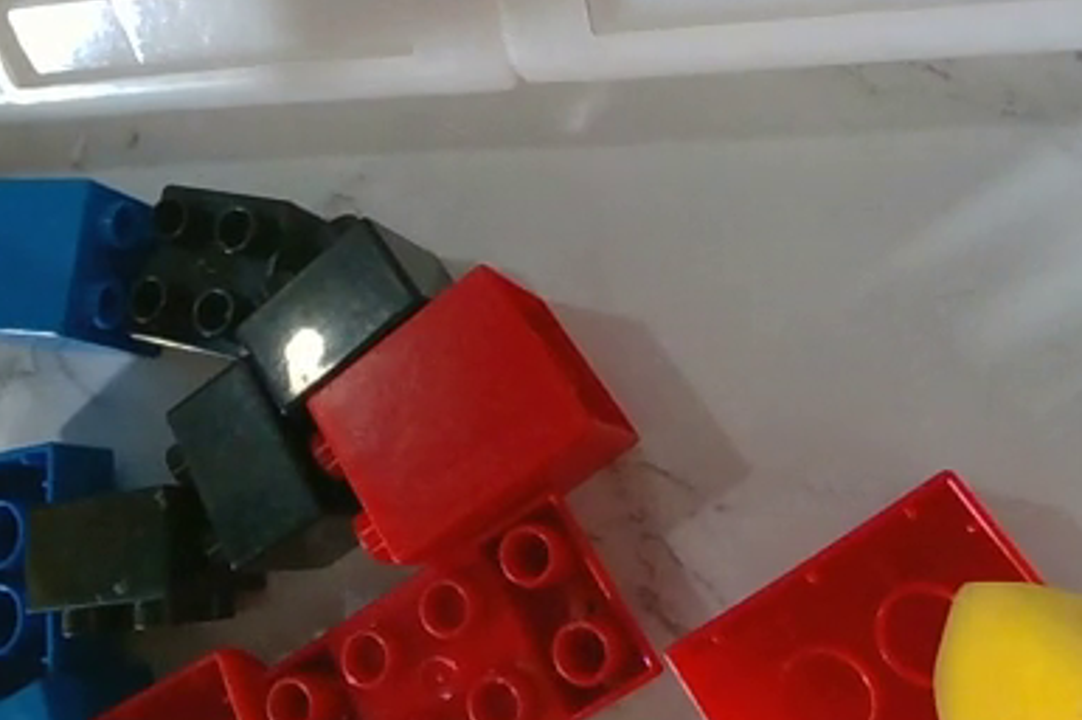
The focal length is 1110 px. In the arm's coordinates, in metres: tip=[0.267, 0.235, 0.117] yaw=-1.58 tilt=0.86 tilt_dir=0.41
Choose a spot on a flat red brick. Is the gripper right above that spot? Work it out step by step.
Flat red brick: at (459, 665)
Spot straight below the gripper: (642, 617)
Offset right in the picture ≈ -0.029 m
Offset up in the picture ≈ -0.007 m
Picture right, in the arm's axes = (cos(yaw), sin(yaw)) = (cos(-1.58), sin(-1.58)) = (-0.009, -1.000)
Picture up, in the arm's axes = (-sin(yaw), cos(yaw)) = (1.000, -0.009)
Move = offset right * picture right + offset up * picture up = -0.029 * (-0.009, -1.000) + (-0.007) * (1.000, -0.009) = (-0.007, 0.029) m
Goal = tip + move = (0.267, 0.235) + (-0.007, 0.029) = (0.260, 0.264) m
Distance to move = sqrt((-0.007)^2 + 0.029^2) = 0.030 m
Lined up (within 0.02 m)? 0.030 >= 0.02, so no
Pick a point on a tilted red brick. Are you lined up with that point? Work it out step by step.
Tilted red brick: at (459, 412)
Spot straight below the gripper: (642, 617)
Offset right in the picture ≈ -0.023 m
Offset up in the picture ≈ 0.031 m
Picture right, in the arm's axes = (cos(yaw), sin(yaw)) = (cos(-1.58), sin(-1.58)) = (-0.009, -1.000)
Picture up, in the arm's axes = (-sin(yaw), cos(yaw)) = (1.000, -0.009)
Move = offset right * picture right + offset up * picture up = -0.023 * (-0.009, -1.000) + 0.031 * (1.000, -0.009) = (0.031, 0.023) m
Goal = tip + move = (0.267, 0.235) + (0.031, 0.023) = (0.298, 0.258) m
Distance to move = sqrt(0.031^2 + 0.023^2) = 0.039 m
Lined up (within 0.02 m)? 0.039 >= 0.02, so no
